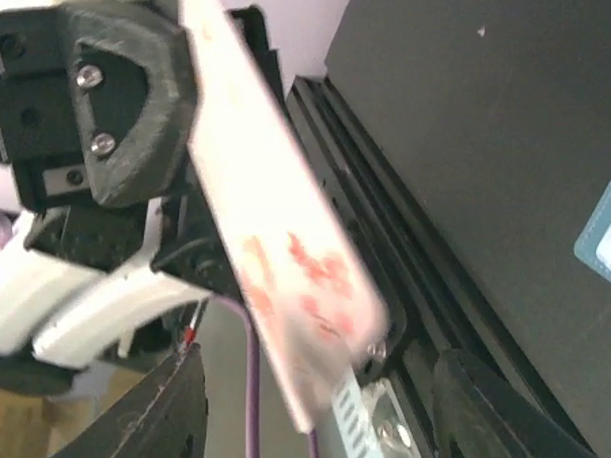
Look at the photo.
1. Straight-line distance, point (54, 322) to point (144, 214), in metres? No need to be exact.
Roughly 0.18 metres.
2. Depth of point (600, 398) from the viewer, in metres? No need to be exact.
Roughly 0.22 metres.
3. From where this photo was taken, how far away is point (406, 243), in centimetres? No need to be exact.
Roughly 36 centimetres.
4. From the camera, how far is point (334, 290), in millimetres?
Roughly 82 millimetres.
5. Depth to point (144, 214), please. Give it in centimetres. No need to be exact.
Roughly 30 centimetres.
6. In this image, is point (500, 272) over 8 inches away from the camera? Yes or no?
Yes.
